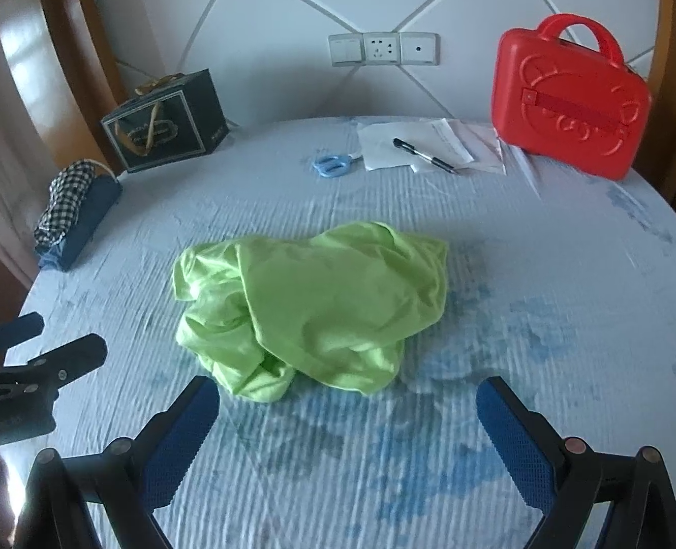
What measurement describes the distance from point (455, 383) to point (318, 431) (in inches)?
5.14

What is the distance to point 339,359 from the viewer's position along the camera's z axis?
0.909 ft

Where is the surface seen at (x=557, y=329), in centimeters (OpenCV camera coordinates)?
(23.0, 5.6, 26.9)

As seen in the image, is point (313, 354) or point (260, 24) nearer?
point (313, 354)

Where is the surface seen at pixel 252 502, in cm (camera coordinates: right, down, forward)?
(-7.7, 19.9, 21.6)

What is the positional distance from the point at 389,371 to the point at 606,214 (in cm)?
42.4

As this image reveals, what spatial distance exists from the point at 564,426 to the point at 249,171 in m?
0.589

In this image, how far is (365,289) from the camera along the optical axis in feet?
0.908

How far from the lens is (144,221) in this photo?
50.7 cm

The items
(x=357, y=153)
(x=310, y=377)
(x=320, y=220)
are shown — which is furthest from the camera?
(x=357, y=153)

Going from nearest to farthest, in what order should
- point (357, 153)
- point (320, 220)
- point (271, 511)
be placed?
1. point (271, 511)
2. point (320, 220)
3. point (357, 153)

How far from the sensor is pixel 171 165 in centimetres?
63.3

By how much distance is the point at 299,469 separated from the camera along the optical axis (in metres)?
0.233

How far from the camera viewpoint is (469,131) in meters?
0.513

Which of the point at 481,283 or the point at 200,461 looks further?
the point at 481,283

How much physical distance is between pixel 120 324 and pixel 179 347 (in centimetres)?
13.3

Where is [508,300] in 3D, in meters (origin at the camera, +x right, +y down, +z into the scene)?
(0.182, 0.027, 0.302)

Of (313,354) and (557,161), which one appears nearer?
(313,354)

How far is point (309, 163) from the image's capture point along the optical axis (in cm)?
51.1

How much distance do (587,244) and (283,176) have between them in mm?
476

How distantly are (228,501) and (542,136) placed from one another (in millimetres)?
664

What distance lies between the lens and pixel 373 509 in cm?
20.3

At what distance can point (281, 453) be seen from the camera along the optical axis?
0.243m
